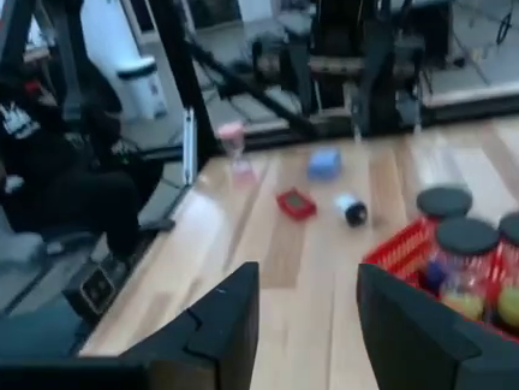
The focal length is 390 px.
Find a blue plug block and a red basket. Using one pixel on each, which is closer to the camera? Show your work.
Blue plug block: at (326, 157), depth ~ 64.1 cm
Red basket: at (400, 254), depth ~ 39.2 cm
Compare the depths: 39.2 < 64.1
Answer: red basket
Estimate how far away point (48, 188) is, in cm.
129.5
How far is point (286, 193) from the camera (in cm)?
59.5
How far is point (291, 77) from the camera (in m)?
0.429
